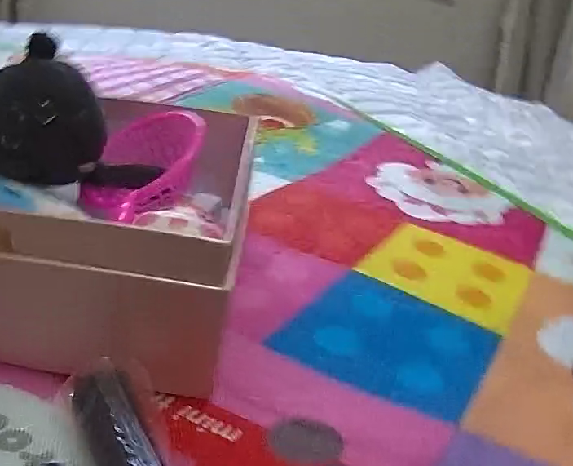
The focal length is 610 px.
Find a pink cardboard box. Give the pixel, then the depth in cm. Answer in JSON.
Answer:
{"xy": [20, 304], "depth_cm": 20.8}

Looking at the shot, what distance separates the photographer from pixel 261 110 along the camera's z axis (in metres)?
0.626

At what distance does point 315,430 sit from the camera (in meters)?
0.220

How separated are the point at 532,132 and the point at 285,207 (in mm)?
758

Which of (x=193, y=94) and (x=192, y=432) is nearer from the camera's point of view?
(x=192, y=432)

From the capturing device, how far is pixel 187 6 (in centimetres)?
209.4

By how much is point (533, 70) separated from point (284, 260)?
2.169 meters

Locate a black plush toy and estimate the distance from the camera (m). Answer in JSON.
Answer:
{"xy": [28, 124], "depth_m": 0.290}

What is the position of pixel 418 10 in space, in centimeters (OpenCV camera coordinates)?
(51.6, -85.3, 217.3)

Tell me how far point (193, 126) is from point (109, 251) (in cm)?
16.8

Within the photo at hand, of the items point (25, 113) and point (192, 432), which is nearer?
point (192, 432)

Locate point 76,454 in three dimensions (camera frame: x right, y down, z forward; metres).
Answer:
(-0.069, 0.073, 0.184)

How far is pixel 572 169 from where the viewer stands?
0.830 m

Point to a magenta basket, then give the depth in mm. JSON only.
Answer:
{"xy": [159, 161], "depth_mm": 363}

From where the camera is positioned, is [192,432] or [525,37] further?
[525,37]

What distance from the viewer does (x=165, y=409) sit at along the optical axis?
0.216 meters

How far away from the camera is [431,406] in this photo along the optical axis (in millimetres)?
245

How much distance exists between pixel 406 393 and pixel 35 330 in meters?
0.155

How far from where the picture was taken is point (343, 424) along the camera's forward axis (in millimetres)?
225

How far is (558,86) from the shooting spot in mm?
2101
